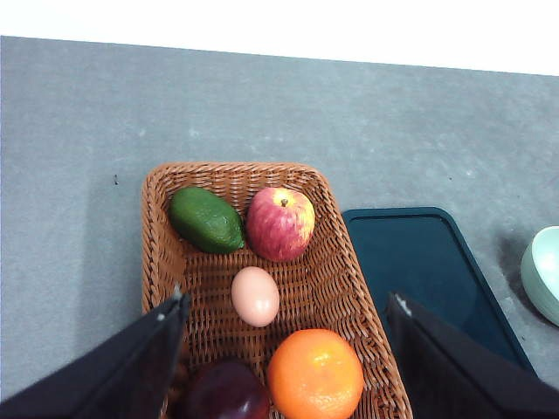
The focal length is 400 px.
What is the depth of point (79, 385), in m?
0.077
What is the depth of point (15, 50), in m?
0.565
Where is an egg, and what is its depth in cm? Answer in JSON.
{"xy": [255, 296], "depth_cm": 35.7}
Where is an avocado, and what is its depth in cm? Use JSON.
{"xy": [207, 221], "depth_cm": 38.4}
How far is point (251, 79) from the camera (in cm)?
64.3
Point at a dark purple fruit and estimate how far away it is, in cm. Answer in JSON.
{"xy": [225, 389], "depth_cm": 28.4}
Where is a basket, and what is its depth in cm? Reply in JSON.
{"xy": [158, 253], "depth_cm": 35.0}
